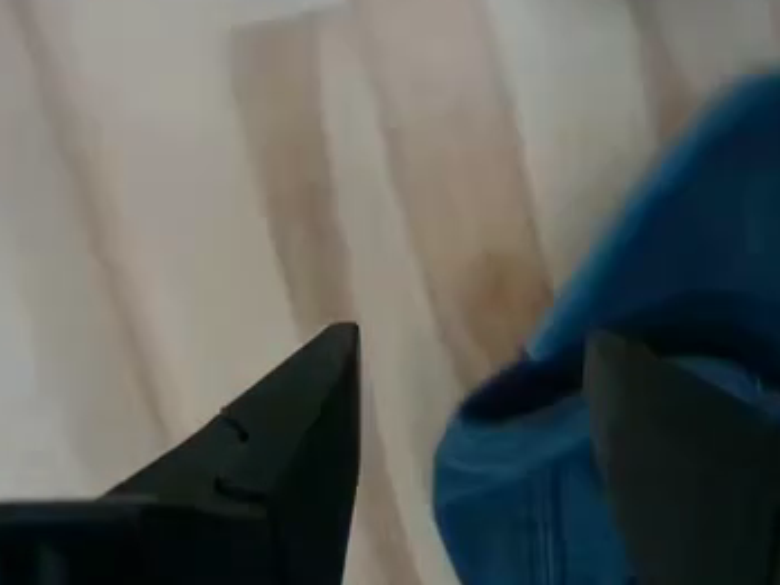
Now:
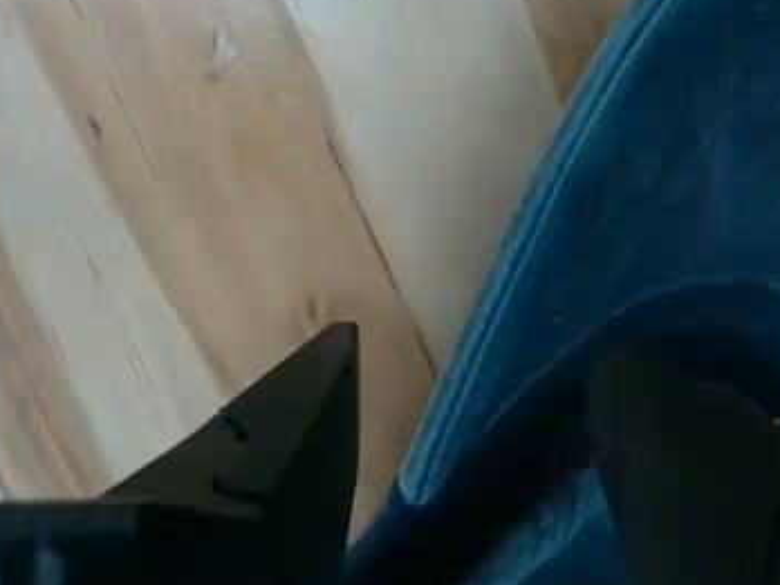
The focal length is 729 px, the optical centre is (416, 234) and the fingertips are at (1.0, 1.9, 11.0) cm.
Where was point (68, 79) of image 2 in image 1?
[387, 114]
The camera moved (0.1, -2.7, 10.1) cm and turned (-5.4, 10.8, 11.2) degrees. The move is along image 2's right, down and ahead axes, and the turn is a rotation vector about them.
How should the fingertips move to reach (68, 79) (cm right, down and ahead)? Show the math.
In image 1: (387, 114)
Lens distortion: small
With the camera's turn undone = (387, 114) rotated by (5.4, -10.8, -11.2) degrees = (214, 60)
Disparity in x = 214 - 68 = 146 px
Pixels from centre = 214 - 416 = -202 px
Depth = (focal length · move right - pixels from centre · move ahead) / disparity = (729 · 0.1 - (-202) · 10.1) / 146 = (72.9 - (-2040.2)) / 146 = 2113.1 / 146 = 14.5 cm
Right of the camera = (x - centre x) · depth / focal length = (68 - 416) · 14.5 / 729 = -6.9 cm
Down from the camera = (y - centre y) · depth / focal length = (79 - 234) · 14.5 / 729 = -3.1 cm
From the fingertips = (right, down, depth) - fingertips = (-6.9, -3.1, 14.5) - (1.0, 1.9, 11.0) = (-7.9, -5.0, 3.5) cm
Between the fingers? no
